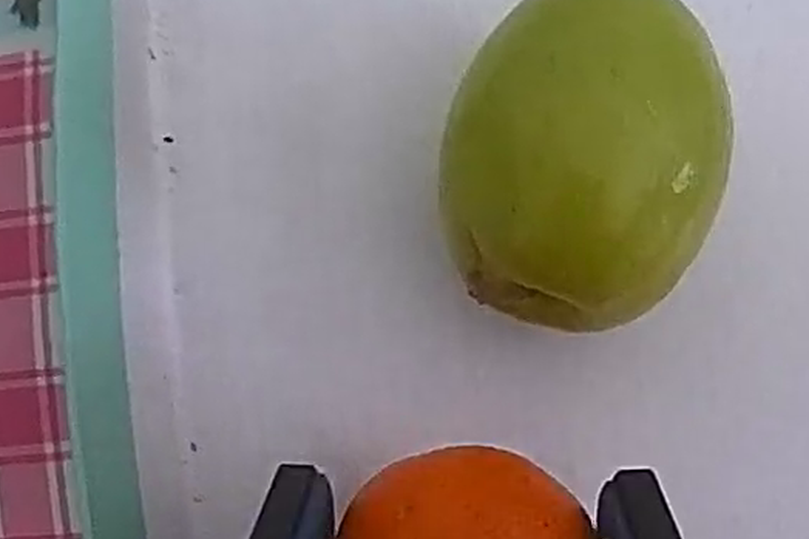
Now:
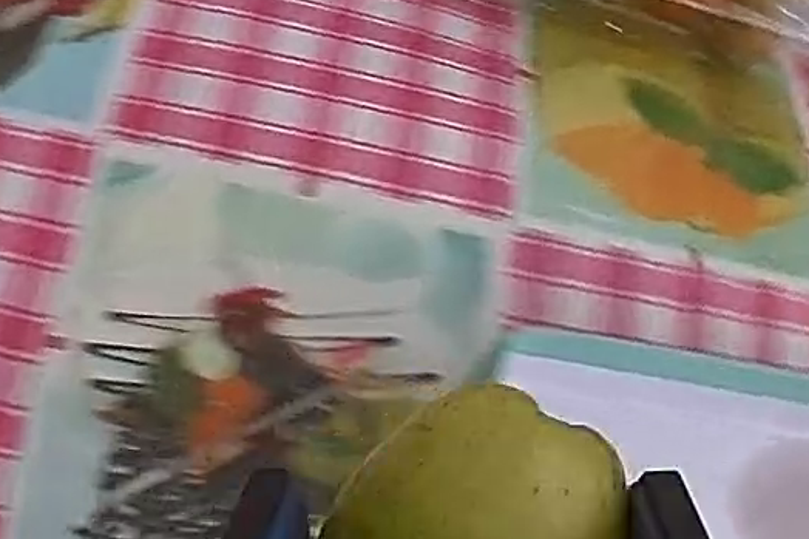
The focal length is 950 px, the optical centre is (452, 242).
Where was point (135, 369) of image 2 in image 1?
out of view
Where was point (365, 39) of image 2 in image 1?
out of view
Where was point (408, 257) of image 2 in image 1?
out of view
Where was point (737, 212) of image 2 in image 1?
out of view
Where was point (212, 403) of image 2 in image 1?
out of view
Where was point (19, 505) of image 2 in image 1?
out of view
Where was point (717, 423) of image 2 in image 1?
out of view
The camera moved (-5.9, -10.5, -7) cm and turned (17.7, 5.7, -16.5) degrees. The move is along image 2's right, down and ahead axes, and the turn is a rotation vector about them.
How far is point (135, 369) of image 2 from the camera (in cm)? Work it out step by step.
In image 1: out of view, so can't triangulate
Depth ≈ 23.1 cm
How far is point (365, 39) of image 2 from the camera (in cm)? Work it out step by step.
In image 1: out of view, so can't triangulate
Depth ≈ 29.6 cm
